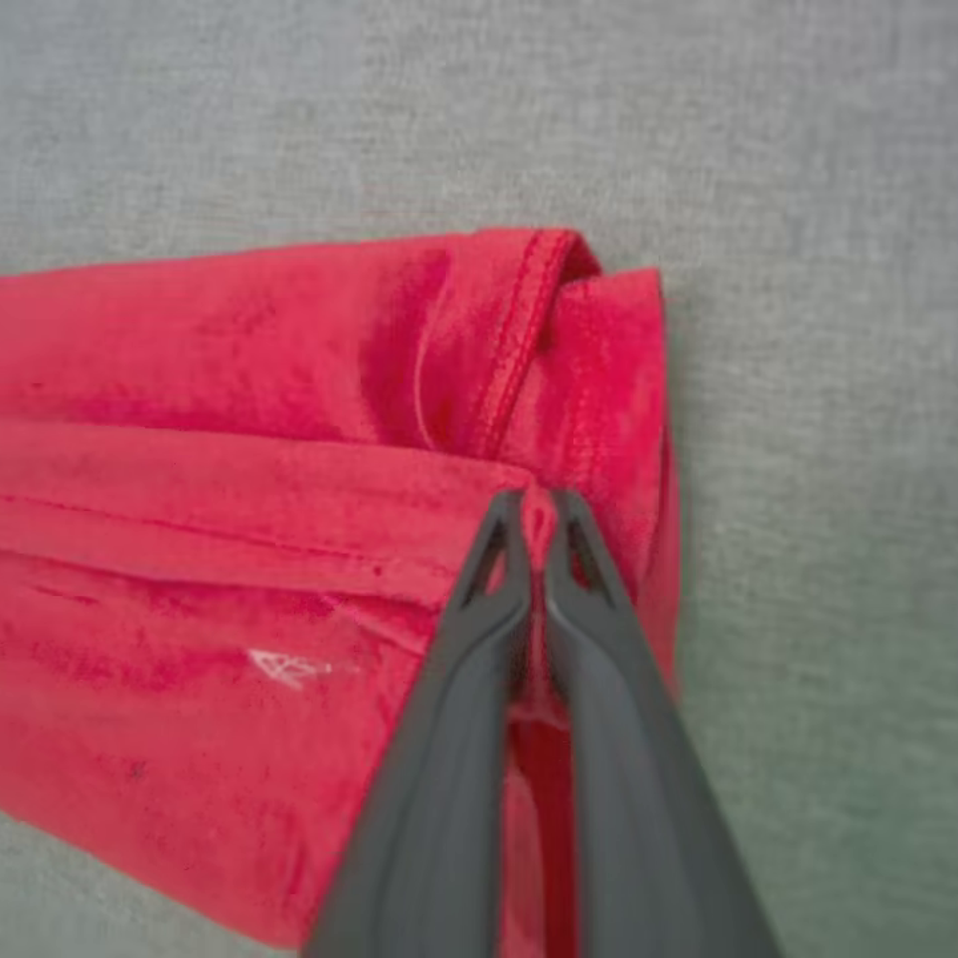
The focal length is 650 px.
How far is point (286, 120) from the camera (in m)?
0.158
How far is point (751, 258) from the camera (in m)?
0.123
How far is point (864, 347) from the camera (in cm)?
11.5
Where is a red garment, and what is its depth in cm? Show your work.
Pixel: (120, 480)
Edge pixels: (165, 891), (182, 261)
Span in pixels = √((182 - 165)² + (891 - 261)²) = 630 px
True span ≈ 14.0 cm
Distance = focal length × true span / span in pixels = 650 × 14.0 / 630 = 14.4 cm
